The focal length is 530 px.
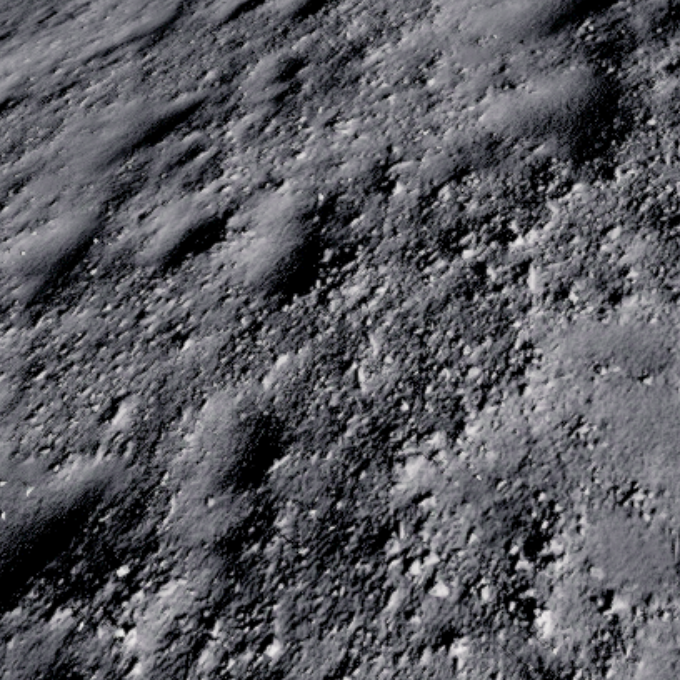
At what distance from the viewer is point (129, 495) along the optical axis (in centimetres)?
295

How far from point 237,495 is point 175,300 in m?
1.66

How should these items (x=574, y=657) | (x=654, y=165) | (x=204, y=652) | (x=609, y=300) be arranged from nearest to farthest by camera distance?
(x=574, y=657) → (x=204, y=652) → (x=609, y=300) → (x=654, y=165)

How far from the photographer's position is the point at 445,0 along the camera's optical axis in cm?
533

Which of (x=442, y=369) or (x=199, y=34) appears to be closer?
(x=442, y=369)

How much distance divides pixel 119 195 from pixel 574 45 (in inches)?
156

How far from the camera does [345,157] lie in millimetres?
4255

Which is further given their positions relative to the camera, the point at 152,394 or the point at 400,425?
the point at 152,394

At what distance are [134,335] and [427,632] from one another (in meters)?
2.73

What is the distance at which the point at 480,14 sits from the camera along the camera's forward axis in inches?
195

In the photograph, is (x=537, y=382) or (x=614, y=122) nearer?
(x=537, y=382)

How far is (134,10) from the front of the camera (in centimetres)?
807

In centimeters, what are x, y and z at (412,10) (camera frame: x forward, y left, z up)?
(543, -74, 315)

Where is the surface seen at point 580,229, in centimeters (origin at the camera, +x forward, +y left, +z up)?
(301, -141, 63)

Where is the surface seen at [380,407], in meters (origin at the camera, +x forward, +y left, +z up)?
(2.74, -0.22, -0.36)

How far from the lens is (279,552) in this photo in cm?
244

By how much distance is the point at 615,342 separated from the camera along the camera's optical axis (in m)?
2.49

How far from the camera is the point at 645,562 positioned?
1.87 metres

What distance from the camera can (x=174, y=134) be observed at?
5.43m

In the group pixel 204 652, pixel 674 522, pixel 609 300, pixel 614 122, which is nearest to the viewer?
pixel 674 522

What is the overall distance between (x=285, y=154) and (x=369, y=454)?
114 inches

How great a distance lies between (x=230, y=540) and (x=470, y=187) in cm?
261

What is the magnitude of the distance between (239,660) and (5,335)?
10.5ft
